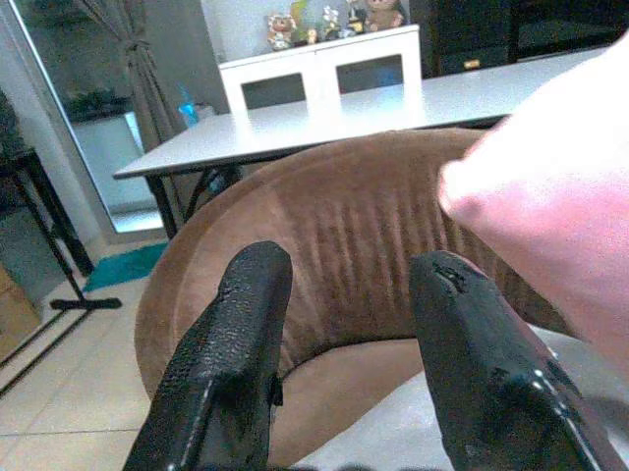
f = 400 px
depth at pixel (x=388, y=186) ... 71.7 cm
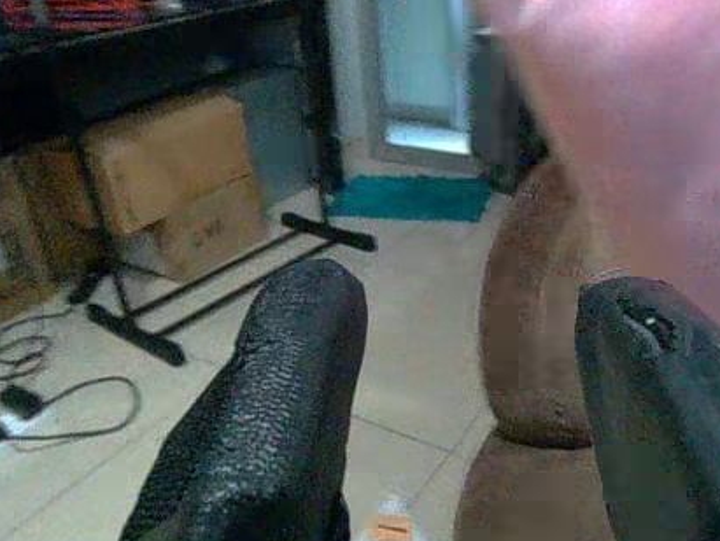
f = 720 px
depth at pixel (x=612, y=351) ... 8.6 cm
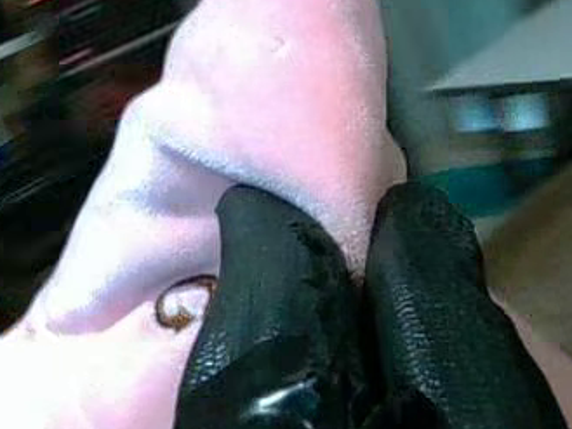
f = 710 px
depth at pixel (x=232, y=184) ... 9.6 cm
